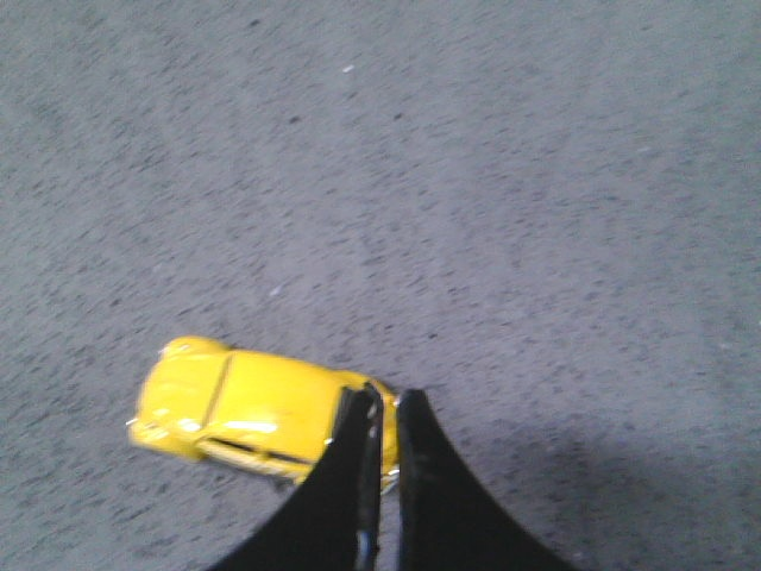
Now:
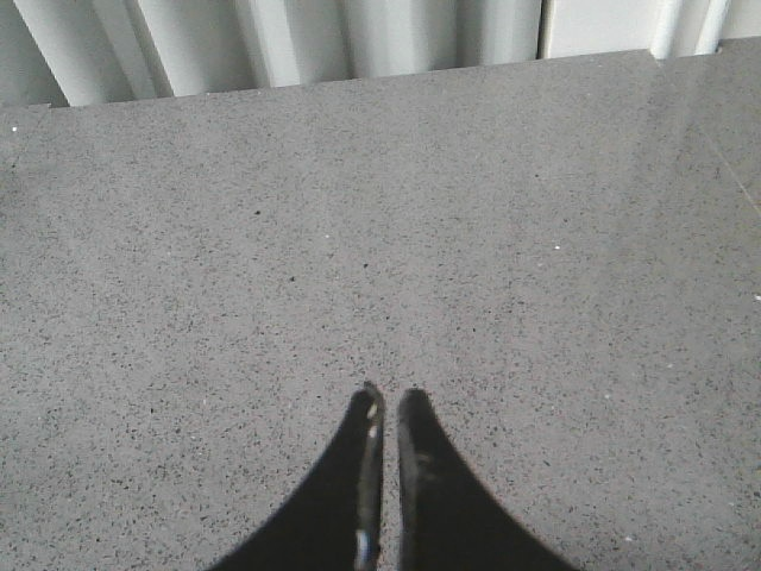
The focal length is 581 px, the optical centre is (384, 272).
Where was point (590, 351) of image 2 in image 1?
[705, 280]
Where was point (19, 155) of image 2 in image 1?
out of view
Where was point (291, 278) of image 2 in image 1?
[297, 117]
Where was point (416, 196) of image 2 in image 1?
[483, 30]
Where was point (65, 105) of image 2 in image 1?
out of view
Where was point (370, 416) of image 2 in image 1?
on the gripper
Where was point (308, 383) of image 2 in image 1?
[304, 265]
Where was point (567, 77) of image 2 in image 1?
out of view
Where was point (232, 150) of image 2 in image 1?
out of view
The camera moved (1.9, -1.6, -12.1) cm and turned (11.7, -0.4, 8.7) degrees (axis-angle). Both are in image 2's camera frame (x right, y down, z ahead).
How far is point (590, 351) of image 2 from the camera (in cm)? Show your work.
In image 1: (705, 280)
Lens distortion: small
With the camera's turn undone = (705, 280) rotated by (-11.7, 0.4, -8.7) degrees = (722, 350)
Shift in x = 722 − 590 = 132 px
Pixels from centre = 722 − 384 = 338 px
Depth = (focal length × move right − pixels from centre × move ahead) ÷ shift = (581 × 1.9 − 338 × (-12.1)) ÷ 132 = (1103.9 − (-4089.8)) ÷ 132 = 5193.7 ÷ 132 = 39.3 cm
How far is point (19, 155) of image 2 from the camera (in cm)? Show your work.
In image 1: out of view, so can't triangulate
Estimated depth ≈ 61.7 cm
